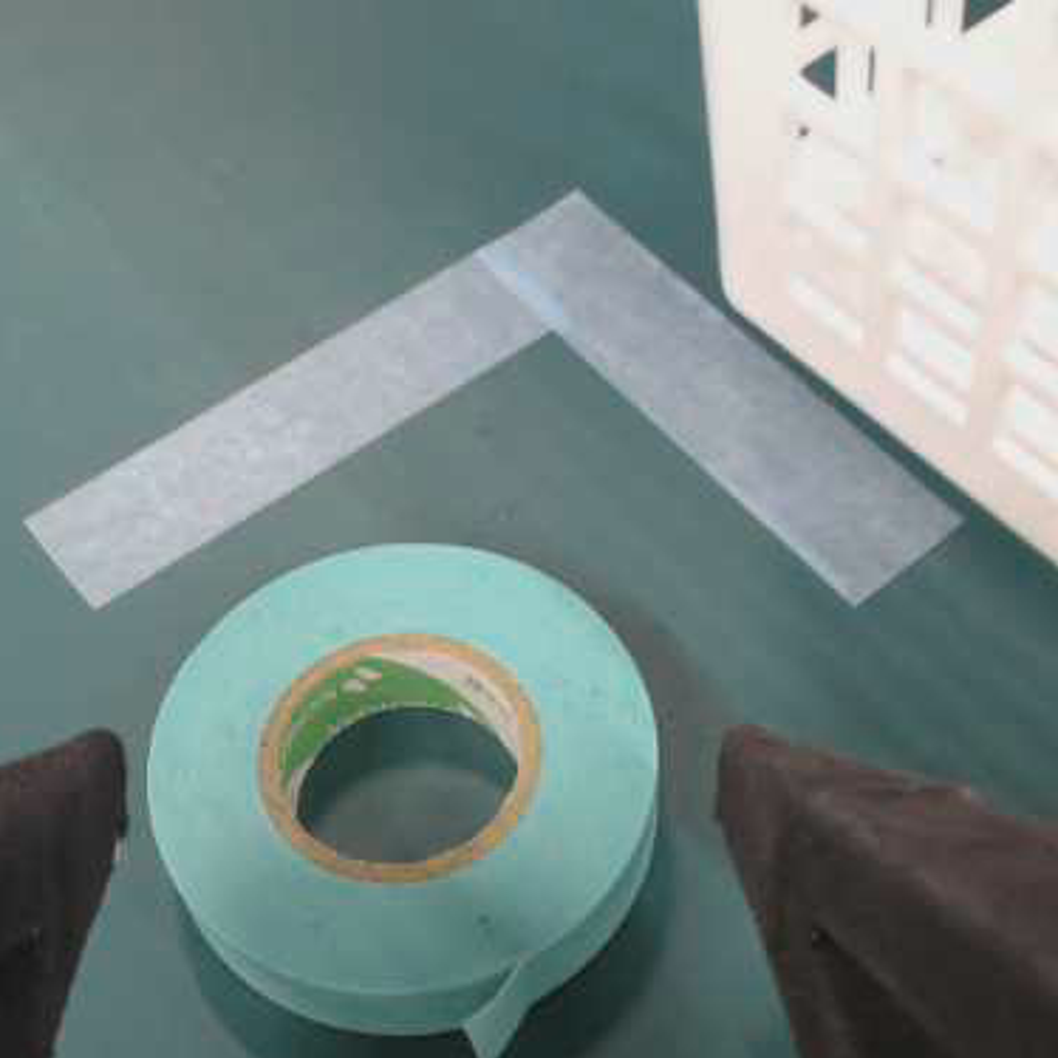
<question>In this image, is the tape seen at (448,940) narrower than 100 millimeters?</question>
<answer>yes</answer>
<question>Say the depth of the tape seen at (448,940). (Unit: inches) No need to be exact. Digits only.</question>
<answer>7</answer>
